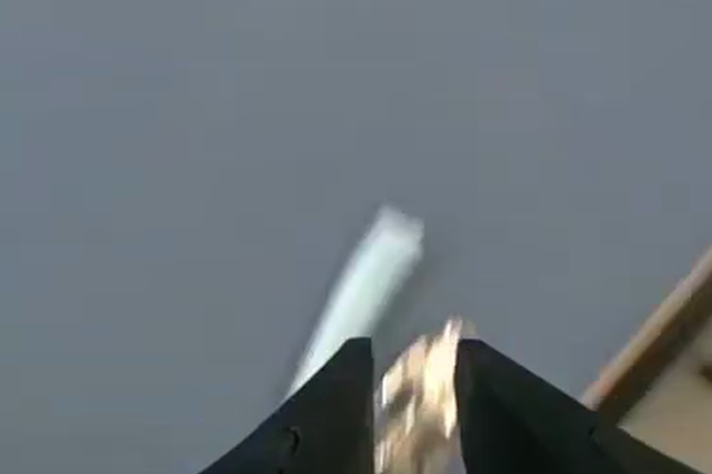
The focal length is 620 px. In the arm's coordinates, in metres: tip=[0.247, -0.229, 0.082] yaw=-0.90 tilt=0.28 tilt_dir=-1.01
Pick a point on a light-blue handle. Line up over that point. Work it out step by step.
Light-blue handle: at (360, 290)
Spot straight below the gripper: (316, 216)
Offset right in the picture ≈ 0.014 m
Offset up in the picture ≈ -0.025 m
Picture right, in the arm's axes = (cos(yaw), sin(yaw)) = (cos(-0.90), sin(-0.90)) = (0.622, -0.783)
Picture up, in the arm's axes = (-sin(yaw), cos(yaw)) = (0.783, 0.622)
Move = offset right · picture right + offset up · picture up = 0.014 · (0.622, -0.783) + (-0.025) · (0.783, 0.622) = (-0.011, -0.027) m
Goal = tip + move = (0.247, -0.229) + (-0.011, -0.027) = (0.236, -0.256) m
Distance to move = √((-0.011)² + (-0.027)²) = 0.029 m
Lined up already (within 0.02 m)? 0.029 ≥ 0.02, so no
